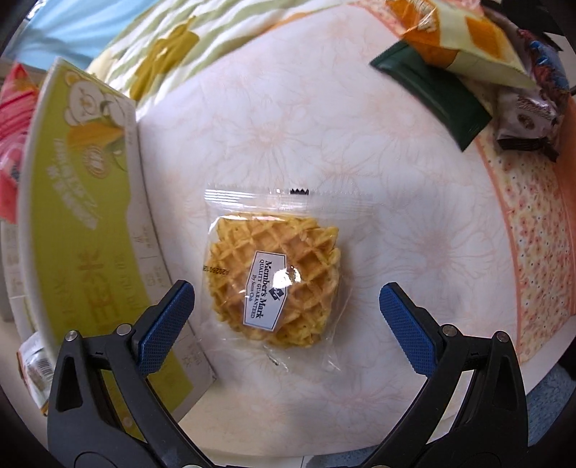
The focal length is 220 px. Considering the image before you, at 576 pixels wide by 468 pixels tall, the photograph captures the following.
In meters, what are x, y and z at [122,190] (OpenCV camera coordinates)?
(-0.146, -0.027, 0.155)

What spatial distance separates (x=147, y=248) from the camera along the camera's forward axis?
16.5 cm

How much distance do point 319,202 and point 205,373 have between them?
17.3cm

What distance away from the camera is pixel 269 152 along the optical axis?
15.2 cm

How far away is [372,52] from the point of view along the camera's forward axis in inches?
5.35

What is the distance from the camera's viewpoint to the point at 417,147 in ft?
0.42

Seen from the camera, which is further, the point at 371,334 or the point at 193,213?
the point at 193,213

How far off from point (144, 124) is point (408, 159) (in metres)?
0.26

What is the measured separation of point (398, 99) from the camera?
13.2 centimetres

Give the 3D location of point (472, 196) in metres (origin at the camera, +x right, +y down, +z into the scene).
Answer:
(0.133, -0.018, 0.118)

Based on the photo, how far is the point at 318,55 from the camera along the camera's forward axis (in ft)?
0.48

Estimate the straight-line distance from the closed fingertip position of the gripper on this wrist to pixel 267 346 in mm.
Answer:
65

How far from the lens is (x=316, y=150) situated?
0.476 feet

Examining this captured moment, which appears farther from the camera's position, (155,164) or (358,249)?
(155,164)

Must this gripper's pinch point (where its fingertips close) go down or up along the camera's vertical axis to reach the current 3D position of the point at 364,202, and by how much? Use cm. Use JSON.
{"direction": "up", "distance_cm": 4.7}

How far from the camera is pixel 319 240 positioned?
0.407ft

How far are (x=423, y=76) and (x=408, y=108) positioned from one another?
0.113ft

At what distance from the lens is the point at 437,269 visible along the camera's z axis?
12.5 centimetres

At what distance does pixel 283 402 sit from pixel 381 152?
0.21 metres

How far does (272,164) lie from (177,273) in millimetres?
118

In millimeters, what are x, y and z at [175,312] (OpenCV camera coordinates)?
(-53, 43, 88)

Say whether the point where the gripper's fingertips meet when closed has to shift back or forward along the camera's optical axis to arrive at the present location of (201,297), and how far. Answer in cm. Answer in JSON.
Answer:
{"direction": "forward", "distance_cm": 3.2}

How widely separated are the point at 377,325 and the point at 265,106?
0.18 meters

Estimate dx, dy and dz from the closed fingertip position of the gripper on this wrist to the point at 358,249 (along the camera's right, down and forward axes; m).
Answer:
(0.046, -0.017, 0.008)

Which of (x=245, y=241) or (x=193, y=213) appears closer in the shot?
(x=245, y=241)
